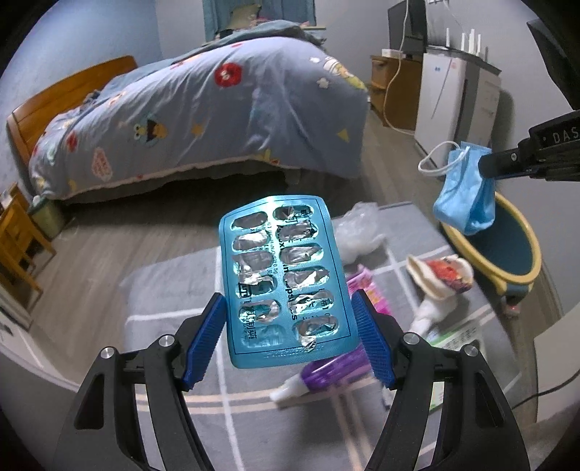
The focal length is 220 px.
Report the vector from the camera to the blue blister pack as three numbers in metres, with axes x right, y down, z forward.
(0.000, 0.036, 0.106)
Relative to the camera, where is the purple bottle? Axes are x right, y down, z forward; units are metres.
(0.029, 0.127, 0.183)
